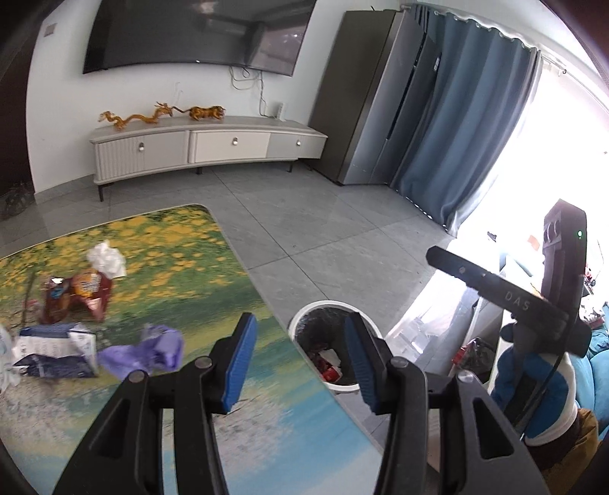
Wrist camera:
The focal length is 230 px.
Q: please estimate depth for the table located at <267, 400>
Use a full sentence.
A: The estimated depth of the table located at <267, 400> from the camera is 21.2 cm.
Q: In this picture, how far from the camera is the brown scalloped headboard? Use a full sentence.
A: I can't answer that: there isn't a brown scalloped headboard in the photo.
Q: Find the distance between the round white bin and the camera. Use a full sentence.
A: From the viewpoint of this photo, the round white bin is 65.3 cm away.
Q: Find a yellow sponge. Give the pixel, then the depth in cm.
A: I don't see any yellow sponge in this image.
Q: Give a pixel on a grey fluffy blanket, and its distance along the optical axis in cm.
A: This image doesn't seem to have a grey fluffy blanket in it.
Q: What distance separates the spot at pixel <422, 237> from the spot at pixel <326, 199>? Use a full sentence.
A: A string stretched from the spot at pixel <422, 237> to the spot at pixel <326, 199> would measure 85.6 cm.
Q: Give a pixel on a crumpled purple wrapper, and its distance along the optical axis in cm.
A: <152, 352>, 18.1 cm
